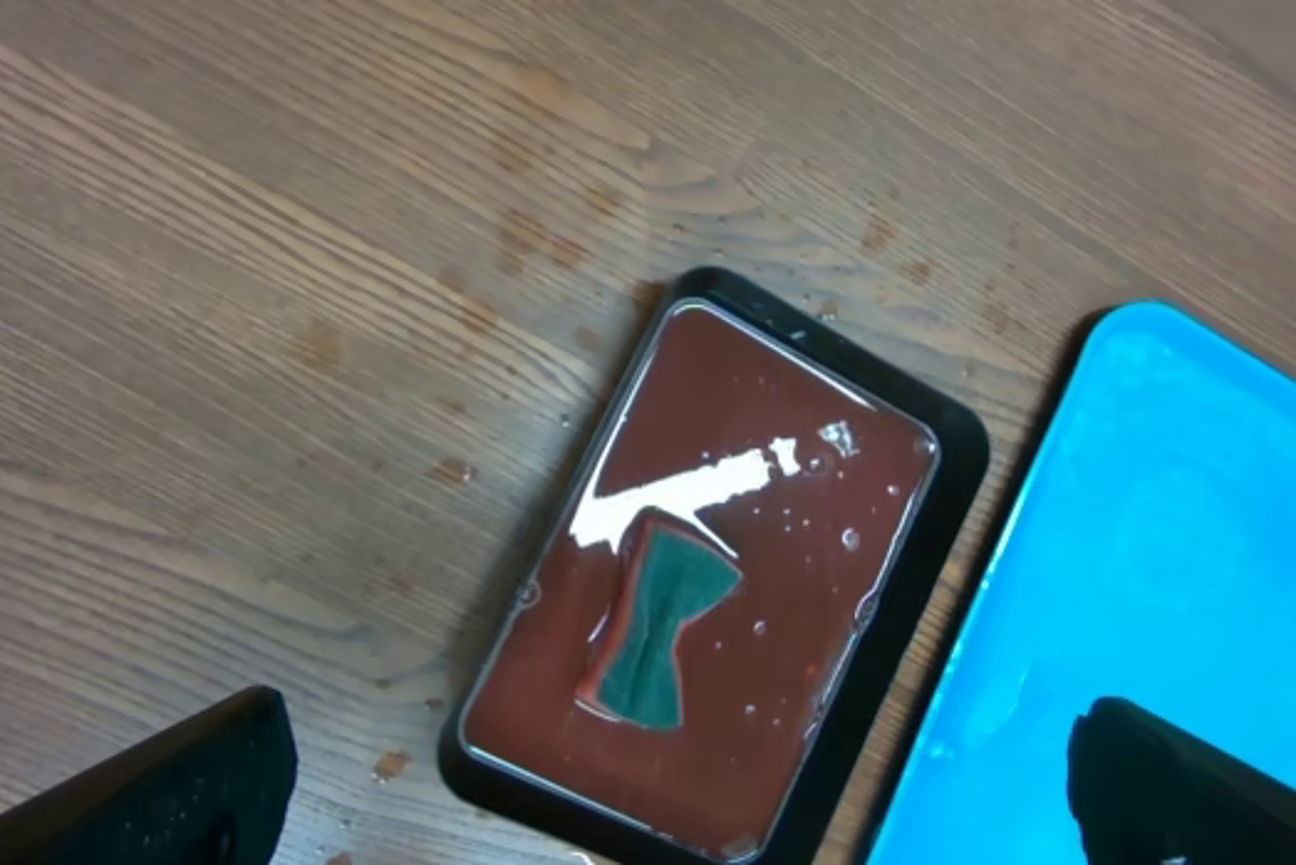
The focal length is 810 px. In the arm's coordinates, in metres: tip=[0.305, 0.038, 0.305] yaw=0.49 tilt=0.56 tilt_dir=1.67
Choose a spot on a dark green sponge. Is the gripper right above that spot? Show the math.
Dark green sponge: at (662, 633)
Going straight down, the gripper lands at: (535, 548)
Gap right in the image ~ 0.064 m
Gap up in the image ~ -0.043 m
Image right, in the arm's axes = (cos(yaw), sin(yaw)) = (cos(0.49), sin(0.49)) = (0.882, 0.471)
Image up, in the arm's axes = (-sin(yaw), cos(yaw)) = (-0.471, 0.882)
Move = gap right * image right + gap up * image up = 0.064 * (0.882, 0.471) + (-0.043) * (-0.471, 0.882) = (0.077, -0.008) m
New position = tip + move = (0.305, 0.038) + (0.077, -0.008) = (0.382, 0.030) m
Distance to move = sqrt(0.077**2 + (-0.008)**2) = 0.077 m
Lined up (within 0.02 m)? 0.077 >= 0.02, so no
